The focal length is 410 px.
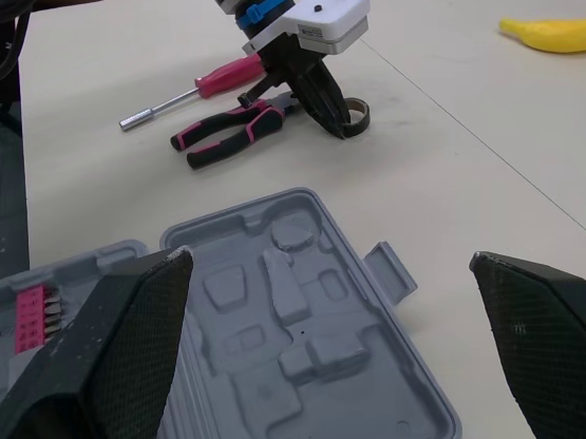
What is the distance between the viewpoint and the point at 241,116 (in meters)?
0.389

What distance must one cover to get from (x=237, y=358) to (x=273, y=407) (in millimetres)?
36

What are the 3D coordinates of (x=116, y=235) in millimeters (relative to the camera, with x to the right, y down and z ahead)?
(-132, 12, 311)

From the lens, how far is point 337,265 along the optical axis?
276 mm

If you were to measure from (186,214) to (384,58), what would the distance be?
0.297 metres

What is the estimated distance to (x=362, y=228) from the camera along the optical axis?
30.5 cm

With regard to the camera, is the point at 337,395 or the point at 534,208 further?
the point at 534,208

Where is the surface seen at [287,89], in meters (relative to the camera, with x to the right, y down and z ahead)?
(-0.005, -0.133, 0.425)

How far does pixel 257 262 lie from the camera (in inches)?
11.18

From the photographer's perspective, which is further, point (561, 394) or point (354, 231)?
point (354, 231)

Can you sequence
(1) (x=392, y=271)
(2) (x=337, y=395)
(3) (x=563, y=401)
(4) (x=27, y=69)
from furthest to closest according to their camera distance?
1. (4) (x=27, y=69)
2. (1) (x=392, y=271)
3. (2) (x=337, y=395)
4. (3) (x=563, y=401)

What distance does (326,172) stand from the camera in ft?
1.140

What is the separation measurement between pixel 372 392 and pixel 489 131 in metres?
0.275

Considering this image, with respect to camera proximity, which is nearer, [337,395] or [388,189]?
[337,395]

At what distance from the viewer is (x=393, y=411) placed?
8.48 inches

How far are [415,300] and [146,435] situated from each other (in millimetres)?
218

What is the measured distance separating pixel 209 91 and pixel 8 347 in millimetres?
288

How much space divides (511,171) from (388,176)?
0.349 ft

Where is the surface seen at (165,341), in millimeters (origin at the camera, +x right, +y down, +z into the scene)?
(-25, 24, 81)

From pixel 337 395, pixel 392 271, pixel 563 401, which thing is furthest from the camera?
pixel 392 271

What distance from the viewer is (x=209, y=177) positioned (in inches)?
13.78

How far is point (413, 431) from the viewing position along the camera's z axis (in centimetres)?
20.7

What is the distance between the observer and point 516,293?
0.268 feet
